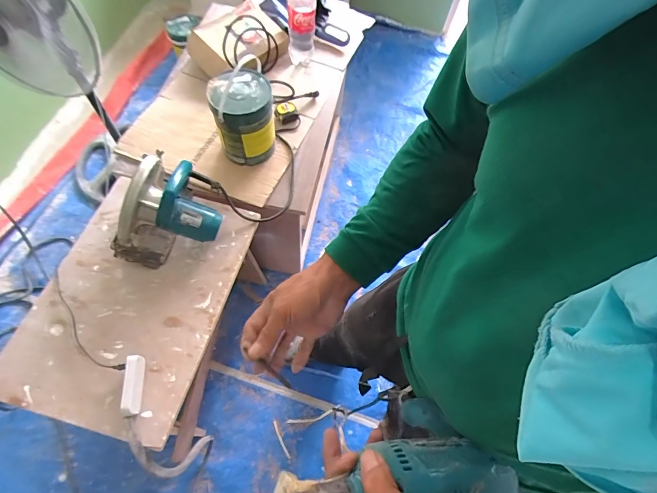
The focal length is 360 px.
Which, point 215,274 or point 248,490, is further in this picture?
point 248,490

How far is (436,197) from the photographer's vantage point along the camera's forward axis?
43.1 centimetres

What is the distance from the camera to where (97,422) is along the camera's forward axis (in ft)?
2.527

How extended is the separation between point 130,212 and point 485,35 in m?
0.826

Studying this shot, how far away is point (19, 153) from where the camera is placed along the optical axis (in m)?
1.653

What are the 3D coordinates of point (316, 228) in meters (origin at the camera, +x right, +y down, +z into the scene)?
(-0.054, -0.078, 1.596)

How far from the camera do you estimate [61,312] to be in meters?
0.858

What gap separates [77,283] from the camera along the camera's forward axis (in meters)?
0.893

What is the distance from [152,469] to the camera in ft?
2.568

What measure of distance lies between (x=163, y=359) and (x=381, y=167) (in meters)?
1.332

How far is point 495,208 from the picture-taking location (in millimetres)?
249

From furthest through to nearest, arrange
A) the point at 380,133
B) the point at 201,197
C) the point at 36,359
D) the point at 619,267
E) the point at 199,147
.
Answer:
the point at 380,133 → the point at 199,147 → the point at 201,197 → the point at 36,359 → the point at 619,267

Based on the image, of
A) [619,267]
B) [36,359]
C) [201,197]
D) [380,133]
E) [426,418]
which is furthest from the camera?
[380,133]

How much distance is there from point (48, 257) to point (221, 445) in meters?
1.021

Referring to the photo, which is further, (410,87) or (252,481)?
(410,87)

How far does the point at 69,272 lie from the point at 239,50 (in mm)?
908

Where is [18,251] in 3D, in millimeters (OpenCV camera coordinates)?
(-1249, 20, 1463)

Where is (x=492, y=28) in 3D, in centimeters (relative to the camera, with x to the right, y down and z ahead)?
(8.5, -11.3, 18.9)

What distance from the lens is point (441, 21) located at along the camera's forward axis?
2.343 m

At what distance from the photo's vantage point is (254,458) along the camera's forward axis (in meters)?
1.209

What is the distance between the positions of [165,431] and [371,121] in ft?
5.595

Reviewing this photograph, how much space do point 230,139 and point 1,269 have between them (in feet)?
3.821

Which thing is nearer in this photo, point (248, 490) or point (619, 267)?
point (619, 267)
